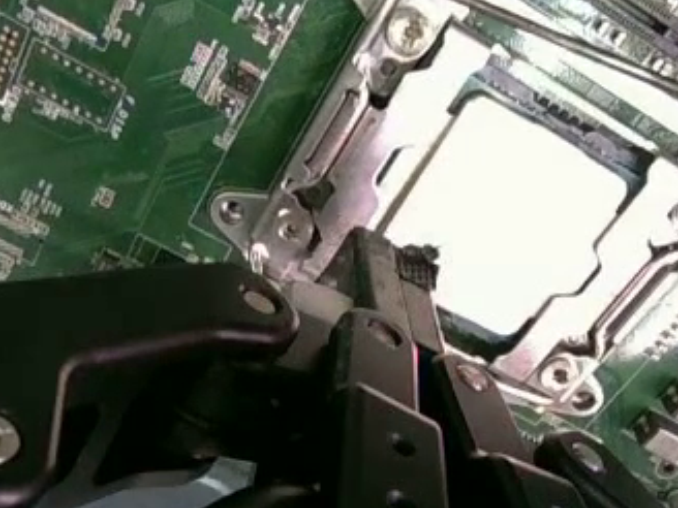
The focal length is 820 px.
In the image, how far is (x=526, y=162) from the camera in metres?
0.164

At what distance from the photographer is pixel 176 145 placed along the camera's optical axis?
172 mm

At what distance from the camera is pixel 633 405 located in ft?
0.642

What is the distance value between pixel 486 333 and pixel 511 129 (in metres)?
0.048

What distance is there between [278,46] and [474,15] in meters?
0.038

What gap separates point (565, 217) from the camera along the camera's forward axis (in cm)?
16.8

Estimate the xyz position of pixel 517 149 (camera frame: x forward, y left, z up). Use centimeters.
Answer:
(16.3, -3.5, 2.0)

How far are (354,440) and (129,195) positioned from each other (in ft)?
0.347

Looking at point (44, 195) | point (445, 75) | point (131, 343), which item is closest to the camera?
point (131, 343)

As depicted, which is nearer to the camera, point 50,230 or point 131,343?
point 131,343

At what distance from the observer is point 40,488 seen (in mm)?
68

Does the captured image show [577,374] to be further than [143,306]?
Yes

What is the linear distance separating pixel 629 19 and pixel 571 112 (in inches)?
0.76

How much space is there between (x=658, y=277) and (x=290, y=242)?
3.09 inches

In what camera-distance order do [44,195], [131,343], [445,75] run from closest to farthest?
[131,343], [445,75], [44,195]

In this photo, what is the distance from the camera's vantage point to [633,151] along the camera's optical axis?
16.6 centimetres

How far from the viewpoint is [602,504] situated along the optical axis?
0.353 ft

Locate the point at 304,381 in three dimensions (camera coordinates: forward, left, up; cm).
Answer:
(11.1, 0.5, -1.7)

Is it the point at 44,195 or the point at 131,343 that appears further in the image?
the point at 44,195

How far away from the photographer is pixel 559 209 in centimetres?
16.8

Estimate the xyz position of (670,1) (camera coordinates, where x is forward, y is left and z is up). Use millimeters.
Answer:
(155, -61, 46)

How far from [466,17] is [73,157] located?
8.5 cm

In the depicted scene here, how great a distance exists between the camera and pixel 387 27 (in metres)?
0.155
